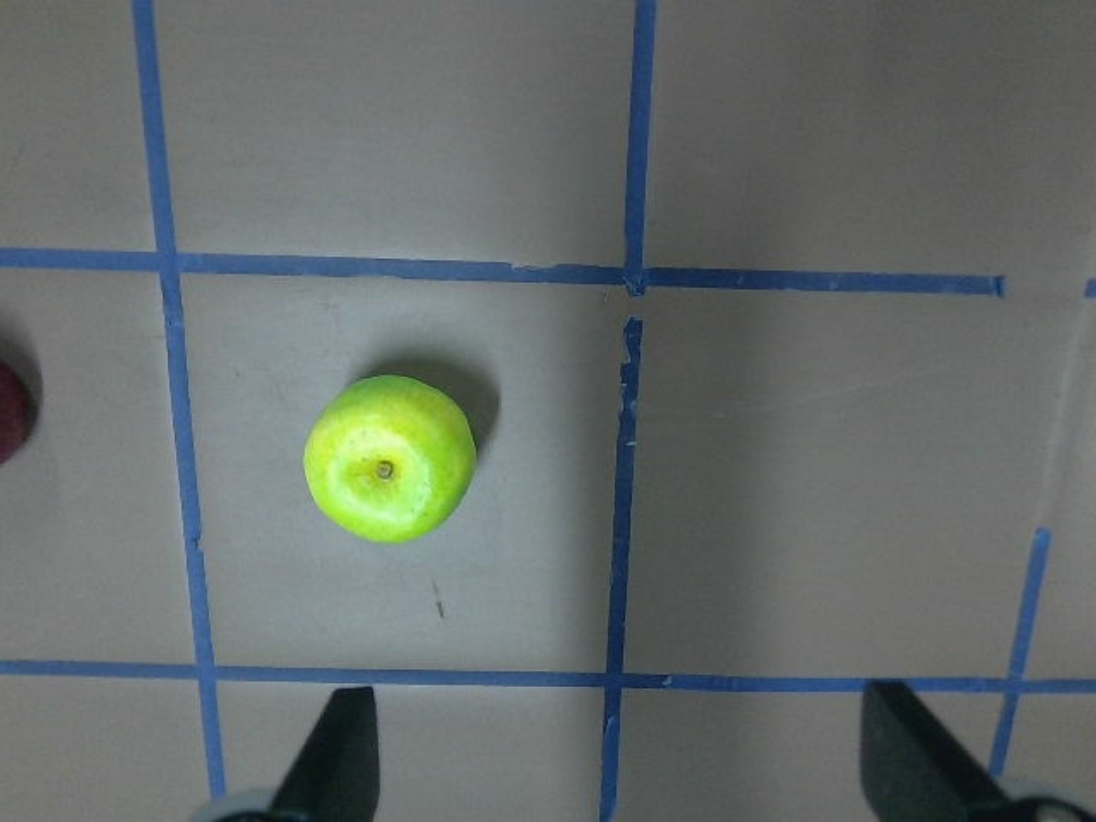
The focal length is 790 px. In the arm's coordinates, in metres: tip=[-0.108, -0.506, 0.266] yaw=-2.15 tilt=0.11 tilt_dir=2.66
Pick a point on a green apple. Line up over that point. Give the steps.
Green apple: pixel (389, 452)
Going straight down, the gripper lands at: (573, 407)
Gap right in the image: about -0.086 m
Gap up in the image: about -0.005 m
Image right, in the arm's axes = (cos(yaw), sin(yaw)) = (cos(-2.15), sin(-2.15)) = (-0.547, -0.837)
Image up, in the arm's axes = (-sin(yaw), cos(yaw)) = (0.837, -0.547)
Move = gap right * image right + gap up * image up = -0.086 * (-0.547, -0.837) + (-0.005) * (0.837, -0.547) = (0.043, 0.075) m
New position = tip + move = (-0.108, -0.506) + (0.043, 0.075) = (-0.065, -0.431) m
Length of the move = sqrt(0.043^2 + 0.075^2) = 0.086 m
Already lined up (within 0.02 m)? 0.086 >= 0.02, so no
